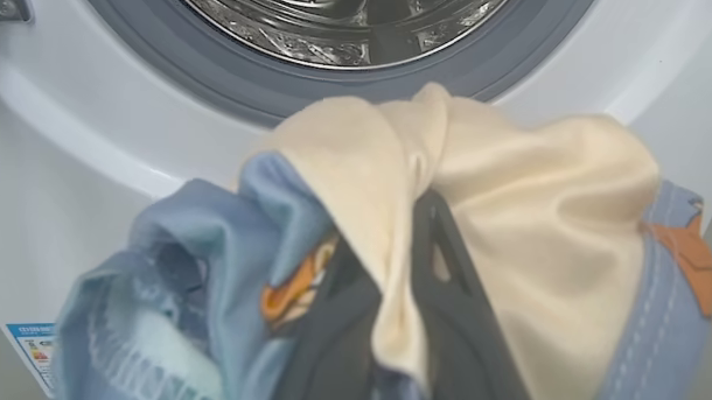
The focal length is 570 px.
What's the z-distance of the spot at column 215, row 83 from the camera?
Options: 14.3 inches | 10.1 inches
14.3 inches
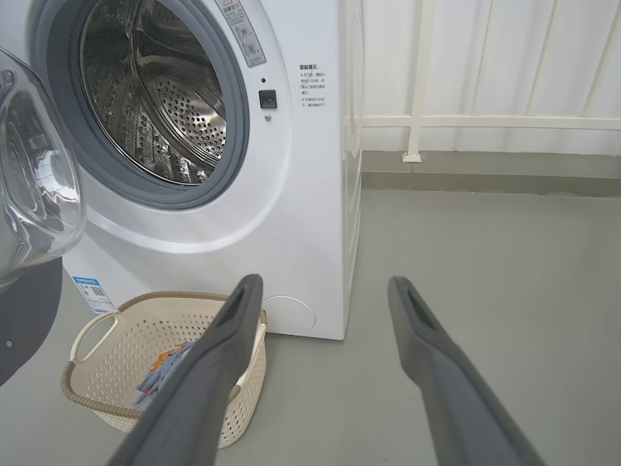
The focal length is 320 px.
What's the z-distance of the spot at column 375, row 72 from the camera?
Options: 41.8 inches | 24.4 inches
41.8 inches
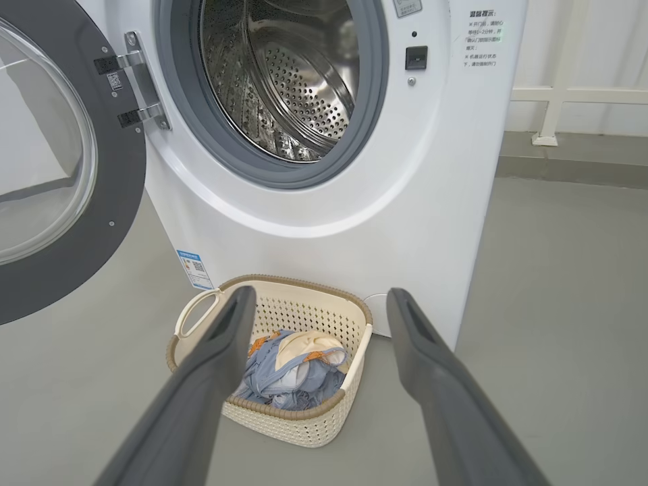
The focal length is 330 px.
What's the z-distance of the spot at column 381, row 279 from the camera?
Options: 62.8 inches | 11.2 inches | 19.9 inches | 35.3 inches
19.9 inches
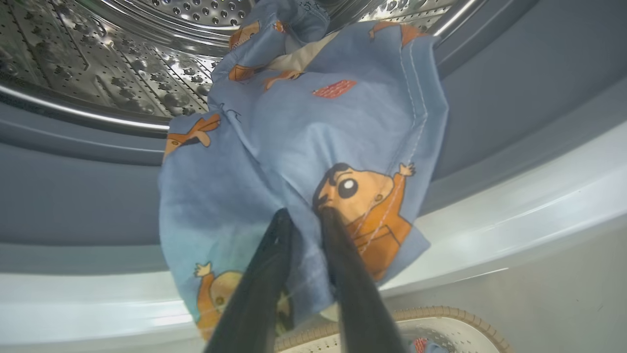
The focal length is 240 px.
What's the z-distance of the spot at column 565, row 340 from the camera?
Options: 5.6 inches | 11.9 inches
11.9 inches
